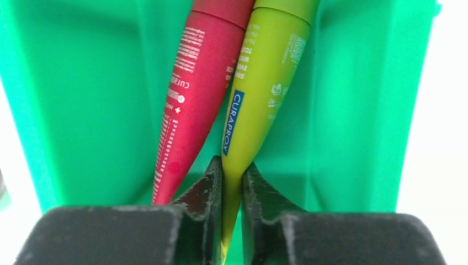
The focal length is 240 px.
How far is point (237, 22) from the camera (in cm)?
10.8
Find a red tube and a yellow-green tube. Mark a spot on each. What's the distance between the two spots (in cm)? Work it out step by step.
Red tube: at (193, 83), depth ≈ 11.1 cm
Yellow-green tube: at (260, 83), depth ≈ 10.7 cm
Gap in the image plane ≈ 3.1 cm
Depth gap = 11.1 − 10.7 = 0.4 cm
Total distance = √(gap in the image plane² + depth gap²) = √(3.1² + 0.4²) = 3.1 cm
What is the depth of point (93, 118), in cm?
10.0
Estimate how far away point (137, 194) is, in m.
0.132
